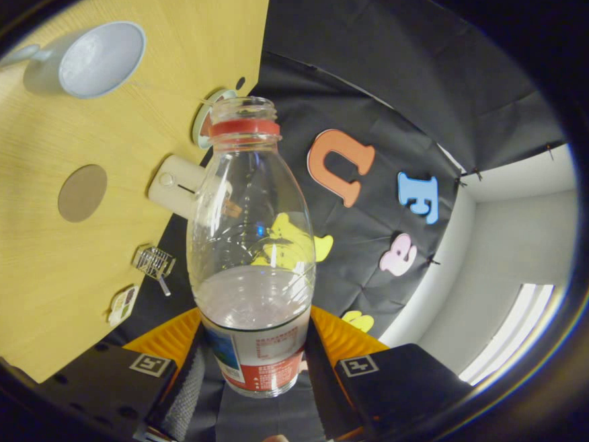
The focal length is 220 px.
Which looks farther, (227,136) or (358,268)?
(358,268)

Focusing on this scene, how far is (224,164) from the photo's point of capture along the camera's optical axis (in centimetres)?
9.0

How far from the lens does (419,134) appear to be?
1033 millimetres

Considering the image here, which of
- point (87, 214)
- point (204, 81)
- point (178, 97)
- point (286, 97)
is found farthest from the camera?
point (286, 97)

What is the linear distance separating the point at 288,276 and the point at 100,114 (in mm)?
308

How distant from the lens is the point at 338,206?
3.109 ft

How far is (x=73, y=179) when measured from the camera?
17.3 cm

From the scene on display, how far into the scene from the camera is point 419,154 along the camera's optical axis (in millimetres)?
1066

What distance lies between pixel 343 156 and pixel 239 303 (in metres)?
0.95

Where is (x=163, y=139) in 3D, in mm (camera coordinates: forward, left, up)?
(376, 270, 202)

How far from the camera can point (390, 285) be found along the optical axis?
111.5cm

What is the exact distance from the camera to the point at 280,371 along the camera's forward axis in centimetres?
10.0

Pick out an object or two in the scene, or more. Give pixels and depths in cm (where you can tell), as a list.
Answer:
- tabletop (14, 173)
- bottle (251, 240): 8.7 cm

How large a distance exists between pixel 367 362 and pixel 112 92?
1.214 feet

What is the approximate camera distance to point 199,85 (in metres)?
0.37

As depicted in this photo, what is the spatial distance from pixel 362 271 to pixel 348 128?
77.6 cm

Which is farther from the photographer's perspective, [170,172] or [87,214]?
[170,172]

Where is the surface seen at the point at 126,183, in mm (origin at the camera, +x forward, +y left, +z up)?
(325, 314, 83)
